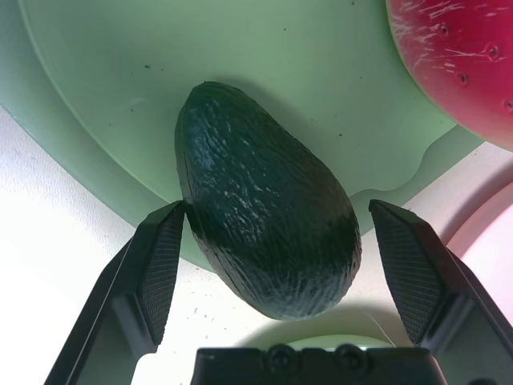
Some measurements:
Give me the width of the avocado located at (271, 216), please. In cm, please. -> Approximately 5.3 cm.
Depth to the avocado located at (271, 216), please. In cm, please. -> Approximately 9.9 cm.
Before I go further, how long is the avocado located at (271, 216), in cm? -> Approximately 8.6 cm.
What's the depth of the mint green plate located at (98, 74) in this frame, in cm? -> Approximately 12.2 cm.
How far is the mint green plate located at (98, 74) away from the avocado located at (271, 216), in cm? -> Approximately 8.7 cm.
